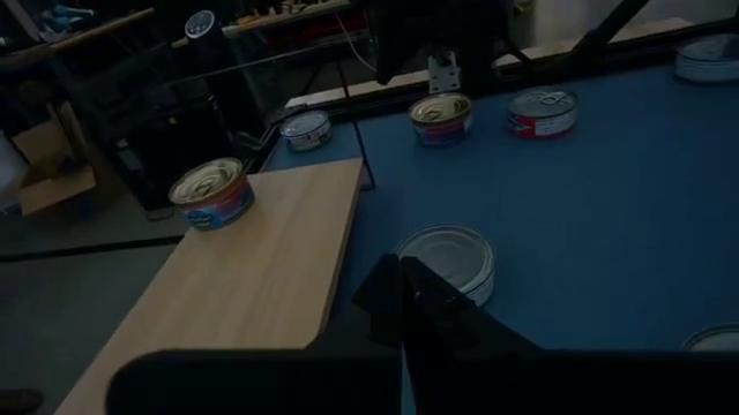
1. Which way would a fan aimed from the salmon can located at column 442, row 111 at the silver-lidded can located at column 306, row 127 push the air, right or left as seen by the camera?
Left
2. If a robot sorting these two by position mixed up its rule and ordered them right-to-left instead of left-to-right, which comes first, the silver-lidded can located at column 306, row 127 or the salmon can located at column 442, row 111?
The salmon can
